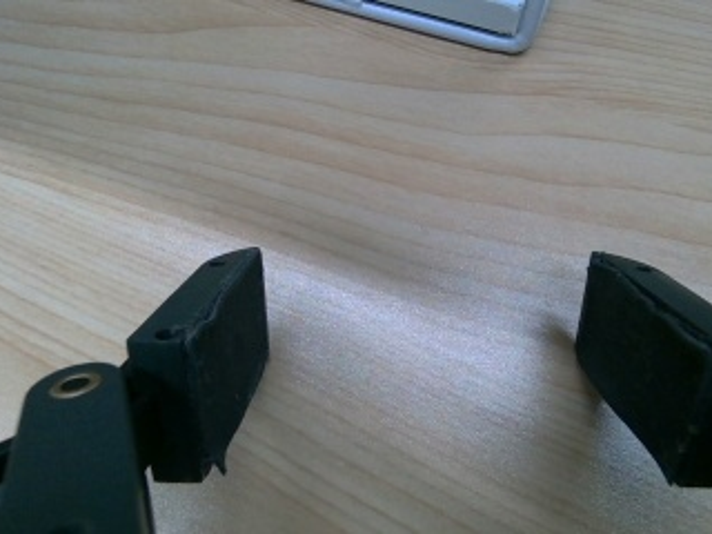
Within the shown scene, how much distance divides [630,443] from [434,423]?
0.040 meters

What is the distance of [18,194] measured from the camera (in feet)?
0.429

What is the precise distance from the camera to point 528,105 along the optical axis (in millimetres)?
139

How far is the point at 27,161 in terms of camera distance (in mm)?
136

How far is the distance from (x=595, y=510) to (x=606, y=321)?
38mm

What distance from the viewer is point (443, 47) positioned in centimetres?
15.2

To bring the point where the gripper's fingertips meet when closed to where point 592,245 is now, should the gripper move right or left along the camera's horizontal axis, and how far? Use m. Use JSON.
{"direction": "right", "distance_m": 0.044}

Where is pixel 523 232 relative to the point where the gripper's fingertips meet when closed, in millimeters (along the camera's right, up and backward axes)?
(27, 15, -8)

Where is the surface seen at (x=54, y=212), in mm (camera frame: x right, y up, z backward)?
(-77, 14, -128)

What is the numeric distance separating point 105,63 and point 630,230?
0.160 metres

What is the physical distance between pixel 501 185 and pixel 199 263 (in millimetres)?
79

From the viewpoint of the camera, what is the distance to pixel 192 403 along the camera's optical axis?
6.6cm

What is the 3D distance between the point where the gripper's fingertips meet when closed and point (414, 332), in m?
0.009

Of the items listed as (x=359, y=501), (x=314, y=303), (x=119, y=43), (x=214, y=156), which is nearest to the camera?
(x=359, y=501)

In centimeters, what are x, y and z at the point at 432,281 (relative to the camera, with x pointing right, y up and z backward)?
(1.8, -0.3, -11.4)

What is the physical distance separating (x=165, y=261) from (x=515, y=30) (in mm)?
119

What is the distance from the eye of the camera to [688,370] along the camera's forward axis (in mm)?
63

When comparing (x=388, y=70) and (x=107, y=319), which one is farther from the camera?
(x=388, y=70)

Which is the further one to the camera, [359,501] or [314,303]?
[314,303]

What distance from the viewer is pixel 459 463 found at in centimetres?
9.5

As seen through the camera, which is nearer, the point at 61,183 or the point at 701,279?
the point at 701,279

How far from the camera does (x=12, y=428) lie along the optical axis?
10.2 cm

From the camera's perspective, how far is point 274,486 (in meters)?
0.095

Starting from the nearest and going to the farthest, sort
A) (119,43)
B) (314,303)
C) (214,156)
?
(314,303)
(214,156)
(119,43)

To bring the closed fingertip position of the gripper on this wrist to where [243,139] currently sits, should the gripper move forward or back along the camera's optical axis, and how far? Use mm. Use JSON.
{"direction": "forward", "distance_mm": 25}

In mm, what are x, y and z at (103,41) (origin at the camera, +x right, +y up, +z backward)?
(-80, 72, -158)

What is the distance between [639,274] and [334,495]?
2.70 inches
